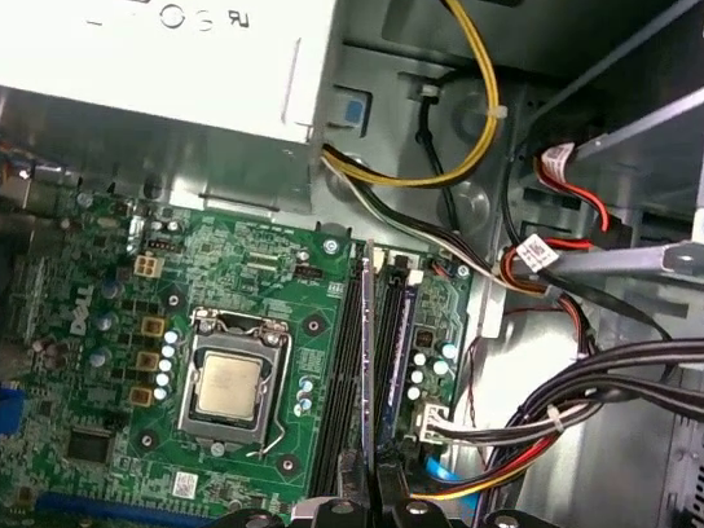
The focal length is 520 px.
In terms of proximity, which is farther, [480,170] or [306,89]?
[480,170]

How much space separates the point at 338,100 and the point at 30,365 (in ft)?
0.71

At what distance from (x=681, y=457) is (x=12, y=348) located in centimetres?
38.0

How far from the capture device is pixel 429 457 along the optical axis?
256 millimetres

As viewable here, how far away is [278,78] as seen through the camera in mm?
133

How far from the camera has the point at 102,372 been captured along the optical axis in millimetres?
264

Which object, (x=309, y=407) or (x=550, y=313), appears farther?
(x=550, y=313)

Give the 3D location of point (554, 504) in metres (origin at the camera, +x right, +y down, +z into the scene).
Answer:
(0.119, 0.141, 0.299)

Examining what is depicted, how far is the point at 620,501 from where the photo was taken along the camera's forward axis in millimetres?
302

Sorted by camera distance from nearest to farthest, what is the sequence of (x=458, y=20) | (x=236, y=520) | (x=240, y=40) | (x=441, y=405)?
(x=236, y=520) → (x=240, y=40) → (x=458, y=20) → (x=441, y=405)

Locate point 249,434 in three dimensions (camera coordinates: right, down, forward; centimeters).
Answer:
(-5.3, 8.8, 26.3)

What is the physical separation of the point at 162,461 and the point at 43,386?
0.242 ft

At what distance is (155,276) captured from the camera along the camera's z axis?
0.875 ft

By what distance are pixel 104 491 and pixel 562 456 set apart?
0.26 metres

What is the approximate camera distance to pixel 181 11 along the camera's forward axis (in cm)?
13.3

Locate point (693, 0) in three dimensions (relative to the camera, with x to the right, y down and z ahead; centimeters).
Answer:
(10.9, -8.4, 16.6)

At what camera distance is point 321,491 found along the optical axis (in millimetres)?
266

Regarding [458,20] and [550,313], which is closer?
[458,20]

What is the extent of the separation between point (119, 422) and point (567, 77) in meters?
0.30

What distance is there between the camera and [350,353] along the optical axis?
0.881 feet

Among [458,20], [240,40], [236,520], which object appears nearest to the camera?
[236,520]

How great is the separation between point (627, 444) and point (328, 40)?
0.29 m

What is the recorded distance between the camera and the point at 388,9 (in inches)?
9.68
